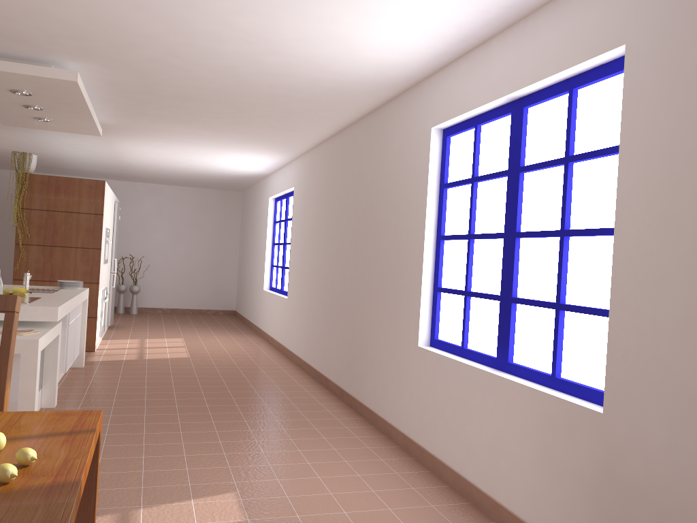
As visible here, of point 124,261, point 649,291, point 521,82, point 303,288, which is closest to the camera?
point 649,291

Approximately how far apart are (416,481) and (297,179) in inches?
191

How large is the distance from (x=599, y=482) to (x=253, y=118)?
14.2 feet

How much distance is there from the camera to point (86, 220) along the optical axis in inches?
275

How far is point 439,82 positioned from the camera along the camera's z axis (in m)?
3.88

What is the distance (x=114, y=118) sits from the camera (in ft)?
19.5

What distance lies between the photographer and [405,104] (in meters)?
4.39

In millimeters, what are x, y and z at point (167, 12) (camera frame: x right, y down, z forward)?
(-965, -1323, 3210)

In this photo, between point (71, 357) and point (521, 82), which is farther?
point (71, 357)

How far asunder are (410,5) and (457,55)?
2.42ft

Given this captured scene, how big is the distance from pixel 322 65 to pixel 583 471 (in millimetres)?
2828

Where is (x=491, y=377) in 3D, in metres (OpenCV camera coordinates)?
(0.74, 0.60, 3.10)

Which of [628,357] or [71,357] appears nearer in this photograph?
[628,357]

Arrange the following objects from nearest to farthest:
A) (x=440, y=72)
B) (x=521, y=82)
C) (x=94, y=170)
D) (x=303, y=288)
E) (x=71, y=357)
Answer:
(x=521, y=82), (x=440, y=72), (x=71, y=357), (x=303, y=288), (x=94, y=170)

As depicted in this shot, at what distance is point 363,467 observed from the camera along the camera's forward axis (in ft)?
12.0

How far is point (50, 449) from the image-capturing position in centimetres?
147

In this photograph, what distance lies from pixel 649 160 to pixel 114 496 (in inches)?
112

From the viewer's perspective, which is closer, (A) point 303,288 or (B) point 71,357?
(B) point 71,357

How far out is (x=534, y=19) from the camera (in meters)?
2.92

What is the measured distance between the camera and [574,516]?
2.45 meters

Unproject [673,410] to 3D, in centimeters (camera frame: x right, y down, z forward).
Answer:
(109, 50, 203)

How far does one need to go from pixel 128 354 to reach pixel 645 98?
6.24 m

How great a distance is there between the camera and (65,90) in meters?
4.44
